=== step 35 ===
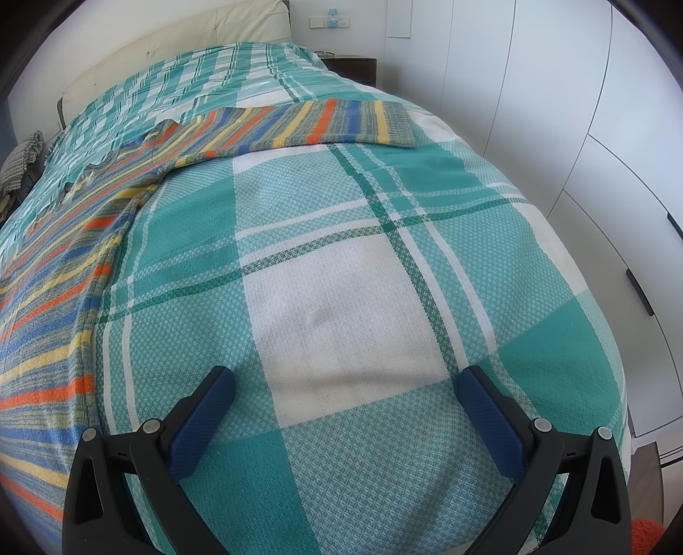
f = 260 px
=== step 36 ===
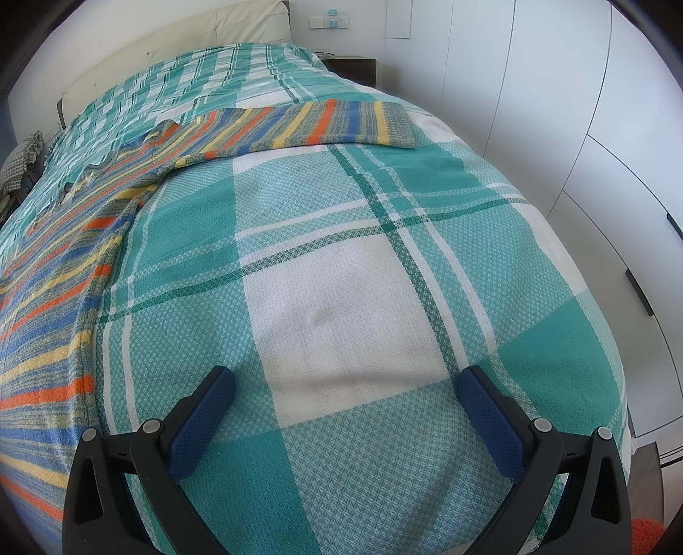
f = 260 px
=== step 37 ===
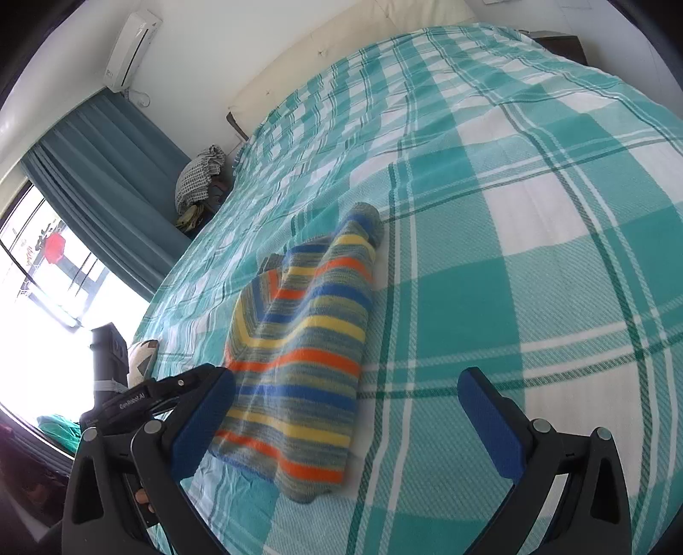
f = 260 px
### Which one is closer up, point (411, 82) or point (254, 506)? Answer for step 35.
point (254, 506)

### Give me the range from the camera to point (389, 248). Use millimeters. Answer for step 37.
231 mm

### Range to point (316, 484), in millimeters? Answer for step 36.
72 mm

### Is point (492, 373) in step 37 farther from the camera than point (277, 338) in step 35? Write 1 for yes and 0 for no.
1

